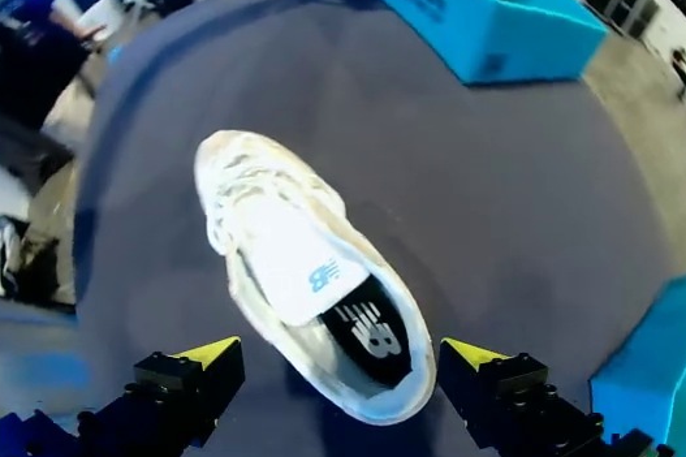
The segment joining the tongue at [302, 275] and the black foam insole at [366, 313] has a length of 6.4 cm.
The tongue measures 5.0 cm across.
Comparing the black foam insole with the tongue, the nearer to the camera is the tongue.
